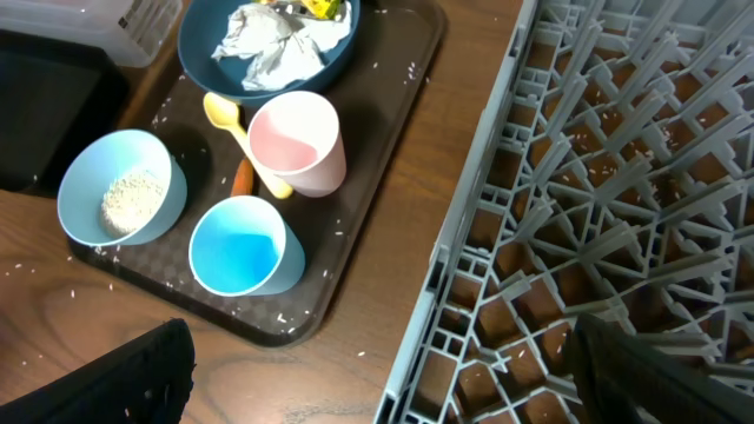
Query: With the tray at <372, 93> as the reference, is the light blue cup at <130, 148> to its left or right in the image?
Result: left
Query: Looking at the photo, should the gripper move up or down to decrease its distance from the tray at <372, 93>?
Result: up
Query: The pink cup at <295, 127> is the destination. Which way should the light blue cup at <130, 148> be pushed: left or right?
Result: right
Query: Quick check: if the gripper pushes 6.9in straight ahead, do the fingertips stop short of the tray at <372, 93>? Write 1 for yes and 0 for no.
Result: 1
